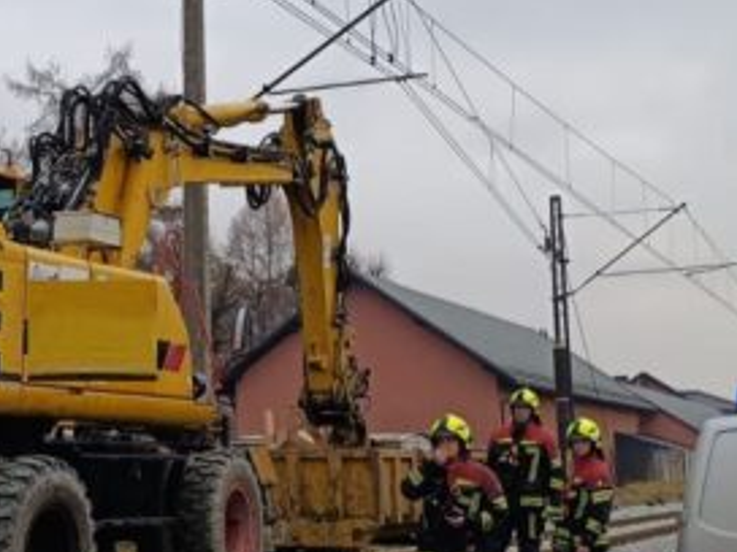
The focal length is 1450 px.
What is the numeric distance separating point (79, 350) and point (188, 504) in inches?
87.1

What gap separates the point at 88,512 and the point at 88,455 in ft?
3.01

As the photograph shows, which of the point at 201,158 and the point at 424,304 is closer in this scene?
the point at 201,158

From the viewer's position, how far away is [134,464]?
10275 millimetres

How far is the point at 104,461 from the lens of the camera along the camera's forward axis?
9.93 metres

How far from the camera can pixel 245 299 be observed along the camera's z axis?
185ft

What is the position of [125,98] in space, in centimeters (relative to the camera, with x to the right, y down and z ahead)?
(-185, -136, 1094)

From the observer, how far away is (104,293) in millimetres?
9089

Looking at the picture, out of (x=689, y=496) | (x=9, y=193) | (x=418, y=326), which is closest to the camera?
(x=689, y=496)

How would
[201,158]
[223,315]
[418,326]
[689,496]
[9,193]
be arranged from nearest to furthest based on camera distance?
[689,496]
[9,193]
[201,158]
[418,326]
[223,315]

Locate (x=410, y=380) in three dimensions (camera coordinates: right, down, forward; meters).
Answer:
(1.18, 3.15, 44.42)

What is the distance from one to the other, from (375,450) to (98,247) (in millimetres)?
4720

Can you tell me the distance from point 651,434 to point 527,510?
5345 cm

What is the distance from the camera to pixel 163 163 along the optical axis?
11351mm

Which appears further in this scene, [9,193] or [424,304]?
[424,304]

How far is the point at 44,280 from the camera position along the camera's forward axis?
28.3 ft

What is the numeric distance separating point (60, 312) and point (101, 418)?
0.97 meters

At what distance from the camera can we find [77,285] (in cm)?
888

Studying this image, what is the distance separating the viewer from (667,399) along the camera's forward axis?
7632cm

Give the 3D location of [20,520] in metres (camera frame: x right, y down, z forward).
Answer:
(-1.99, 1.41, 8.12)

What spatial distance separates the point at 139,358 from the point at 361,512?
4536mm

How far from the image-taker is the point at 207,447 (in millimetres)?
11434

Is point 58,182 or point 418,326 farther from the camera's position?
point 418,326
